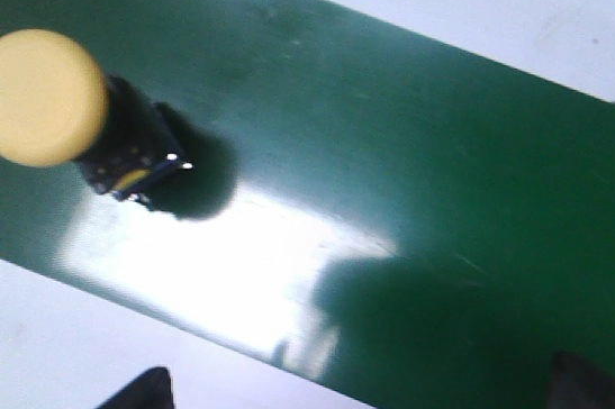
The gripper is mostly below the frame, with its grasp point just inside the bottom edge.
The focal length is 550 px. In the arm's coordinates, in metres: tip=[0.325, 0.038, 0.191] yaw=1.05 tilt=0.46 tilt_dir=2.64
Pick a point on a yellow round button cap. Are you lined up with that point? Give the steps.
Yellow round button cap: pixel (53, 91)
Going straight down, the gripper lands at: (370, 359)
Error right in the picture ≈ -0.086 m
Error up in the picture ≈ 0.081 m
Picture right, in the arm's axes = (cos(yaw), sin(yaw)) = (cos(1.05), sin(1.05)) = (0.498, 0.867)
Picture up, in the arm's axes = (-sin(yaw), cos(yaw)) = (-0.867, 0.498)
Move = error right × picture right + error up × picture up = -0.086 × (0.498, 0.867) + 0.081 × (-0.867, 0.498) = (-0.113, -0.034) m
New position = tip + move = (0.325, 0.038) + (-0.113, -0.034) = (0.212, 0.004) m
Length of the move = √((-0.113)² + (-0.034)²) = 0.118 m
Lined up (within 0.02 m)? 0.118 ≥ 0.02, so no
